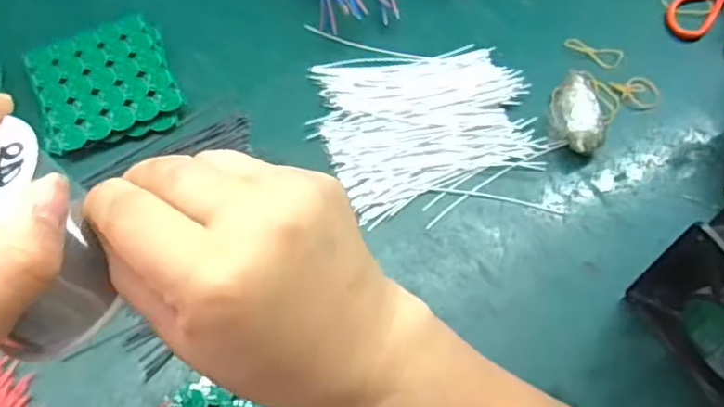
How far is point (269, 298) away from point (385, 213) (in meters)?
0.281

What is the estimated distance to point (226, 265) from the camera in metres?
0.183

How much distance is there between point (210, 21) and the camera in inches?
21.50

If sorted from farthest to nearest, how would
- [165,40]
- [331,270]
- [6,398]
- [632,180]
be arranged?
[165,40] > [632,180] > [6,398] > [331,270]

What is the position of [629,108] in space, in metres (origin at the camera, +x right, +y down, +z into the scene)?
(0.223, -0.080, 0.513)

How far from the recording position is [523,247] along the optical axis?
45.6cm

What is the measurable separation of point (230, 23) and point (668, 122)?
0.380m

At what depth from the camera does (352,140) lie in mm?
486

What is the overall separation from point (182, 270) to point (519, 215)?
32.9 centimetres

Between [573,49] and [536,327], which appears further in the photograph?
[573,49]

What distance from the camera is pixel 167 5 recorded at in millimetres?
551

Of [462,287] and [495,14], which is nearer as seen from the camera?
[462,287]

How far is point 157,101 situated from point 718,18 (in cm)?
50.6

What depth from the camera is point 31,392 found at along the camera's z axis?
1.331 feet

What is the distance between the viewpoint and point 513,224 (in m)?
0.463

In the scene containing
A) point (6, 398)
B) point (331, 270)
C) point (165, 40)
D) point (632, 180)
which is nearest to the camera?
point (331, 270)

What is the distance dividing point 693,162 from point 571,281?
0.500 ft

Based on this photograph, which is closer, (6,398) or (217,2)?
(6,398)

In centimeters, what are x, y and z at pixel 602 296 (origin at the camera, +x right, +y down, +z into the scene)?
(16.7, 6.4, 43.9)

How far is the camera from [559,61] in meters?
0.541

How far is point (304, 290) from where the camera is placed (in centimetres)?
19.6

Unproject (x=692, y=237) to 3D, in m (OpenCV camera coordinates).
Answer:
(0.180, 0.018, 0.341)

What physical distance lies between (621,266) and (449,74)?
0.655 feet
